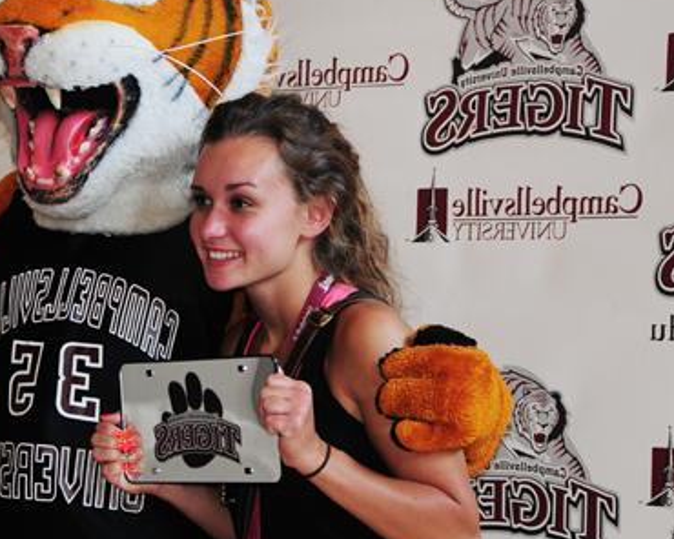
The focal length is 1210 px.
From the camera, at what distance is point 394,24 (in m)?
2.13

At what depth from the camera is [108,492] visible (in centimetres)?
168

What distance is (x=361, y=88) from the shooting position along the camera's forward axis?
2145 mm

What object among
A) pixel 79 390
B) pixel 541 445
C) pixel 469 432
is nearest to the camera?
pixel 469 432

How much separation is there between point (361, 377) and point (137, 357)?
1.42ft

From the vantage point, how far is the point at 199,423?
145 centimetres

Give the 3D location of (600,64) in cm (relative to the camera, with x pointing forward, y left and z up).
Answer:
(200, -44, 34)

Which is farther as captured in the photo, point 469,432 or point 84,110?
point 84,110

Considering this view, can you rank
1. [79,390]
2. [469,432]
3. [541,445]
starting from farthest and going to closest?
1. [541,445]
2. [79,390]
3. [469,432]

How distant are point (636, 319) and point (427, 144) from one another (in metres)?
0.47

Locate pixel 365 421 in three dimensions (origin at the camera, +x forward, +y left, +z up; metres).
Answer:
(1.42, -0.03, -0.18)

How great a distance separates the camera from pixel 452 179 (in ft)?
6.83

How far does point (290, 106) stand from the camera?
5.19 feet

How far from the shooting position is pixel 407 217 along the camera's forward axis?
211cm

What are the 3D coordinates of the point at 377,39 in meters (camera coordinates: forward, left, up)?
(2.14, -0.07, 0.41)

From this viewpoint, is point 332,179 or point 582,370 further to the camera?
point 582,370

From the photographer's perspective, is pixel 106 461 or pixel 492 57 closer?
pixel 106 461

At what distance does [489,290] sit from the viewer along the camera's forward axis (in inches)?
81.0

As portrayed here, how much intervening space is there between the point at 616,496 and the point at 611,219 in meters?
0.45

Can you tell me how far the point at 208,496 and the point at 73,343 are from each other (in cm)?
29

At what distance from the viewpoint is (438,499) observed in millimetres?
1381

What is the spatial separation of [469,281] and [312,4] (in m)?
0.58

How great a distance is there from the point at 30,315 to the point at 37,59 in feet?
1.20
